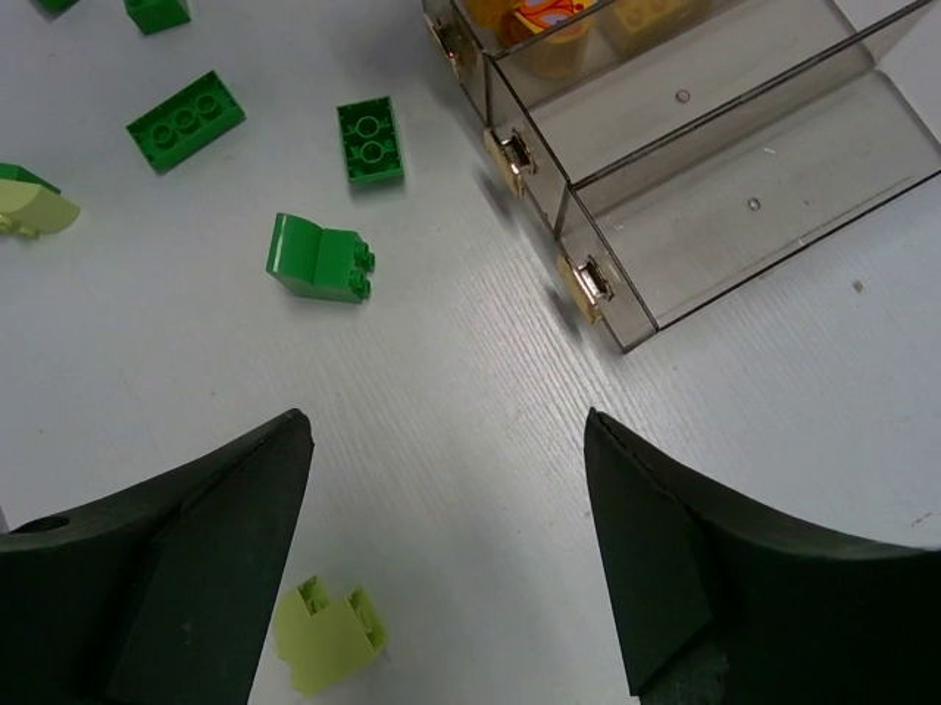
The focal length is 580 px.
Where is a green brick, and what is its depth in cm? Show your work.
Position in the image: (321, 257)
Opposite edges: (269, 249), (369, 273)
Apparent span = √((369 - 269)² + (273 - 249)²) = 103 px
Physical span ≈ 5.3 cm
Distance = focal length · physical span / apparent span = 580 · 5.3 / 103 = 29.8 cm
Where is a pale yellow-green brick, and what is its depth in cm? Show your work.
Position in the image: (331, 635)
Opposite edges: (275, 654), (374, 605)
Apparent span = √((374 - 275)² + (654 - 605)²) = 110 px
Physical span ≈ 5.2 cm
Distance = focal length · physical span / apparent span = 580 · 5.2 / 110 = 27.4 cm
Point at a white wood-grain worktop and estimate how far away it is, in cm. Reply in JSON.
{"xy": [485, 411], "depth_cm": 31.8}
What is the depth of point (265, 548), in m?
0.118
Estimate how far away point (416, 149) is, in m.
0.346
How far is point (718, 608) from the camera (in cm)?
7.0
